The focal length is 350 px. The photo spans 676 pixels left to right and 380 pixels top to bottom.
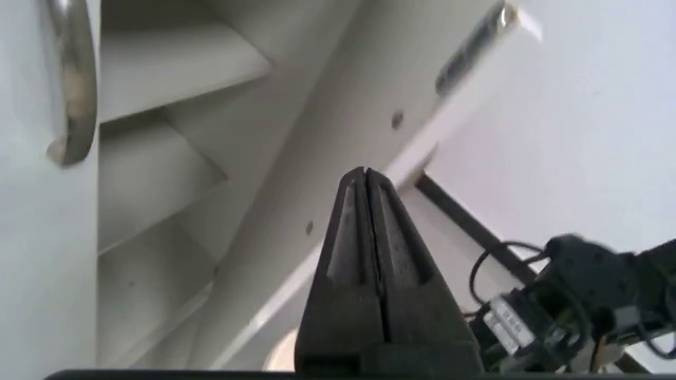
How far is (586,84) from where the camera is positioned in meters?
0.827

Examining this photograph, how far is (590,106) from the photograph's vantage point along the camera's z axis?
85.3 centimetres

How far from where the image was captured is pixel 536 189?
3.244 feet

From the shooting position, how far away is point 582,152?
920 millimetres
